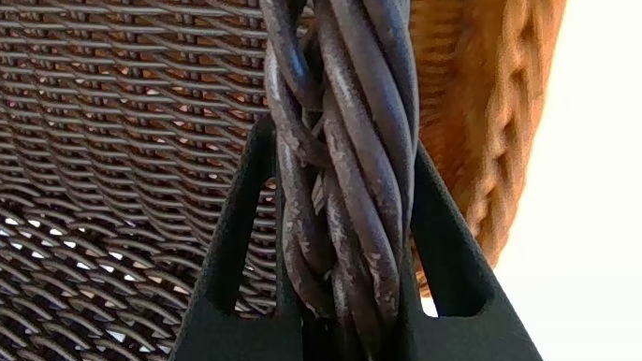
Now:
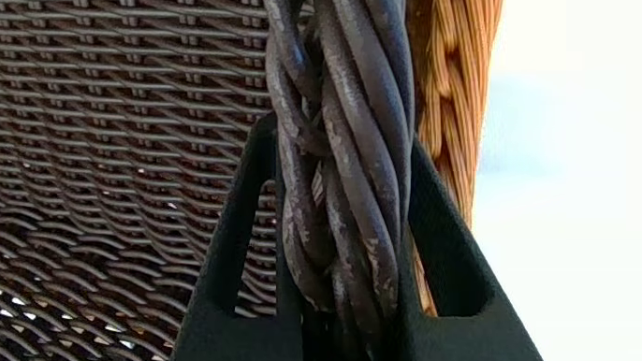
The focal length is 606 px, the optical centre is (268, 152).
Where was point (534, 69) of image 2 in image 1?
[584, 12]
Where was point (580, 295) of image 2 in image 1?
[609, 240]
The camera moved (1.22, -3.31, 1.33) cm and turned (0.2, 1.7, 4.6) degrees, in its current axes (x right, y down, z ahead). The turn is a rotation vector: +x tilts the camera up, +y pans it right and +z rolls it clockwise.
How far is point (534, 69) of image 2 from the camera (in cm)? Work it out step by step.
In image 1: (584, 12)
Lens distortion: small
Corrected for the turn = (584, 12) rotated by (-0.2, -1.7, -4.6) degrees = (549, -8)
Parallax in y = -8 - 69 = -77 px
Pixels from centre = -8 - 152 = -160 px
Depth = (focal length * move down - pixels from centre * move ahead) / parallax = (606 * (-3.31) - (-160) * 1.33) / (-77) = (-2005.86 - (-212.8)) / (-77) = -1793.06 / (-77) = 23.3 cm
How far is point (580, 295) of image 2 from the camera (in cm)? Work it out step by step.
In image 1: (609, 240)
Lens distortion: small
Corrected for the turn = (609, 240) rotated by (-0.2, -1.7, -4.6) degrees = (592, 214)
Parallax in y = 214 - 295 = -81 px
Pixels from centre = 214 - 152 = 62 px
Depth = (focal length * move down - pixels from centre * move ahead) / parallax = (606 * (-3.31) - 62 * 1.33) / (-81) = (-2005.86 - 82.46) / (-81) = -2088.32 / (-81) = 25.8 cm
